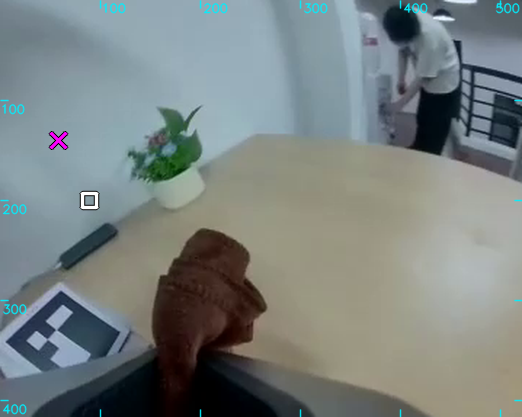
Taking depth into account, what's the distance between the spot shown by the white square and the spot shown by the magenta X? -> Best guess: 164 mm.
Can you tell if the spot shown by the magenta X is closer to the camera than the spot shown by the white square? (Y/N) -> Y
